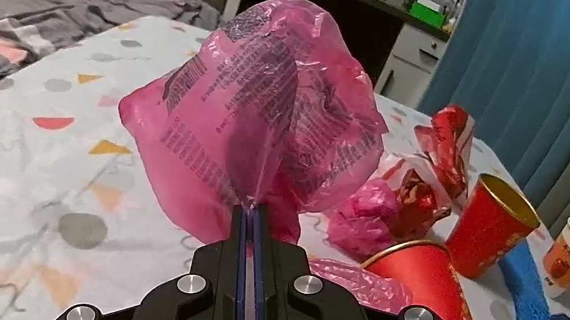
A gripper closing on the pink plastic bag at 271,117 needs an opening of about 10.2 cm.
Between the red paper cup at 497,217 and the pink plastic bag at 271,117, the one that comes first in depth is the pink plastic bag.
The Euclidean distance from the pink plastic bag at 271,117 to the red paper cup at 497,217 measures 24.4 cm.
